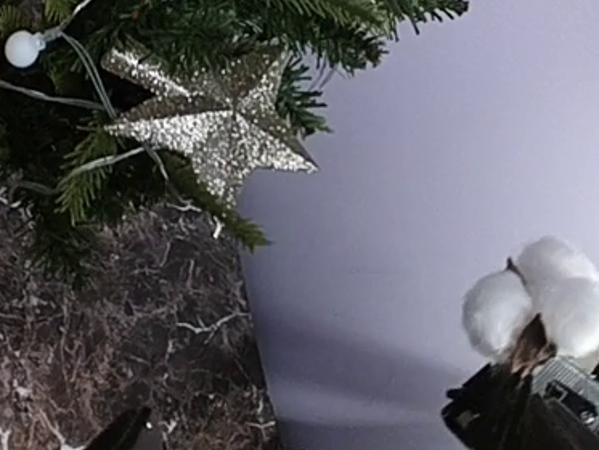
Question: From this camera angle, which side of the cotton boll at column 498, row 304 should you avoid searching to find the ball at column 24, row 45: right or left?
Answer: right

Question: Seen by the camera, which item is not farther right, the star or the cotton boll?
Answer: the star

Question: To get the ball centred in the shot as soon as possible, should the camera turn left or right?
Answer: left

